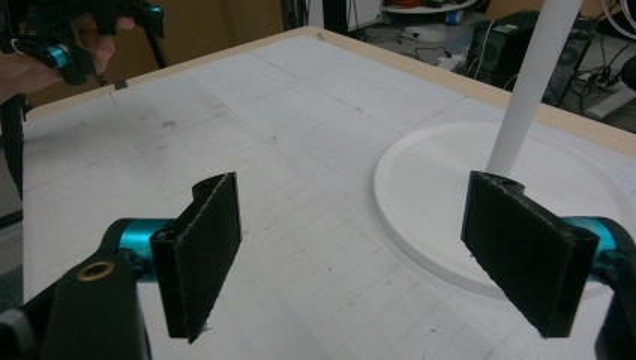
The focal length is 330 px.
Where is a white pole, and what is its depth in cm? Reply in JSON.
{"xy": [555, 17], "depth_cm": 18.9}
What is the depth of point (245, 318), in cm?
22.2
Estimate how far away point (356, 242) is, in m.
0.263
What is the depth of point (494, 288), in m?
0.214
